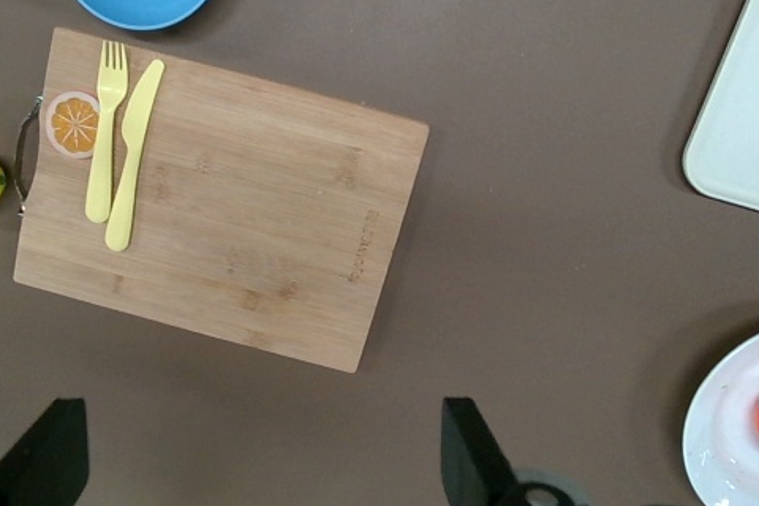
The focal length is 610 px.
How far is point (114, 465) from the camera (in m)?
0.61
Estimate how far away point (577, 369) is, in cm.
56.3
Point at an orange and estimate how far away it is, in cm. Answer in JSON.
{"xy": [71, 114], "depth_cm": 52.8}
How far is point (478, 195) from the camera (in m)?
0.54
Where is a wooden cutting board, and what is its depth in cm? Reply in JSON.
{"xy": [275, 185], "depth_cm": 53.2}
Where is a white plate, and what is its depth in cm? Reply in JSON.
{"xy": [758, 497], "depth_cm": 57.0}
